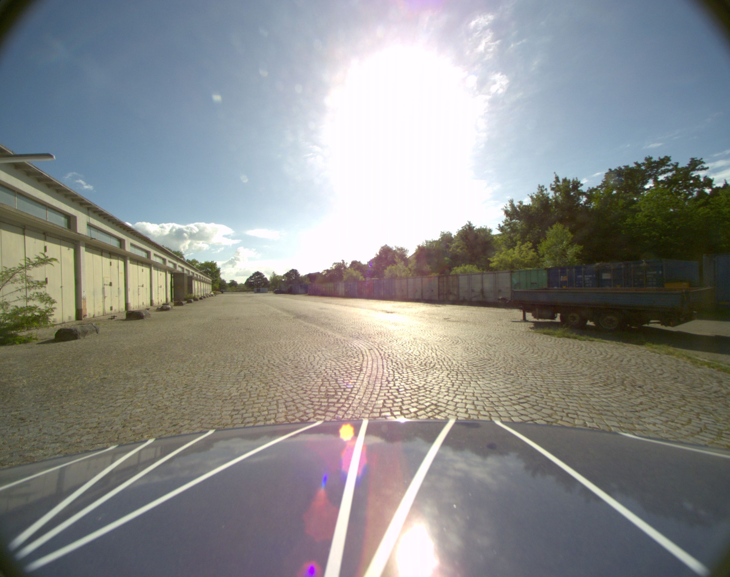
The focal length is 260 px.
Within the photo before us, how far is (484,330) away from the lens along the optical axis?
9.85 metres

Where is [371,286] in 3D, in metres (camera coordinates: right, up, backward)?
(0.68, 0.66, -36.71)

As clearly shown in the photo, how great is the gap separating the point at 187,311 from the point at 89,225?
296 inches

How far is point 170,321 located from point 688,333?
21.1m

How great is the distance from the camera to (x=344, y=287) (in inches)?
1781

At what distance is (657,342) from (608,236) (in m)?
31.0

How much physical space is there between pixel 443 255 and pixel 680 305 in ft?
157

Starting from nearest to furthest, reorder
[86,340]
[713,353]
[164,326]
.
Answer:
[713,353], [86,340], [164,326]

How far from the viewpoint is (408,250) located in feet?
240

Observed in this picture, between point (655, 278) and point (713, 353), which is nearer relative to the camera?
point (713, 353)

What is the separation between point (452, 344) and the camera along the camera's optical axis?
7.37 metres

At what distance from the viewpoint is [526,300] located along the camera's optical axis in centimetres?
1024

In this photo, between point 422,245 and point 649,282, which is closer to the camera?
point 649,282

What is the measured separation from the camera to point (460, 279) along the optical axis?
22747 millimetres

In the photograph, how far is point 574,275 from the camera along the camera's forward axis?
15.2 metres

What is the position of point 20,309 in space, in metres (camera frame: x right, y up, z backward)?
(-11.71, -0.61, -8.69)

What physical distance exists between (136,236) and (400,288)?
79.4 feet

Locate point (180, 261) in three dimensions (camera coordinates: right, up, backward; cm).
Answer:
(-2525, 409, -3484)

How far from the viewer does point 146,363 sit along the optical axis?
5506 millimetres

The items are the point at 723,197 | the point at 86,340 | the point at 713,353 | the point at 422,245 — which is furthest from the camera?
the point at 422,245

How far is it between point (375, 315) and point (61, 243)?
14.7 metres

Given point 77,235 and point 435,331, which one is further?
point 77,235

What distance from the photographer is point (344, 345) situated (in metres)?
7.70
